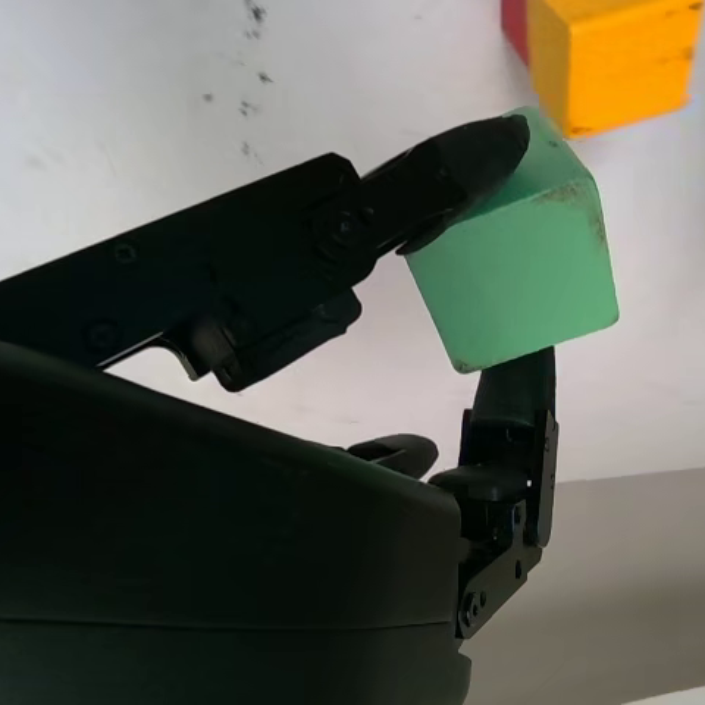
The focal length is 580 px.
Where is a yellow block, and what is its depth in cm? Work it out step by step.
Location: (608, 59)
Endpoints: (530, 68), (689, 68)
Size in the image = 689 - 530 = 159 px
Actual size ~ 6.2 cm
Distance = focal length * actual size / size in the image = 580 * 6.2 / 159 = 22.6 cm
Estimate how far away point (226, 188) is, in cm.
33.3
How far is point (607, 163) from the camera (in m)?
0.37
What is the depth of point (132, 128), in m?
0.29
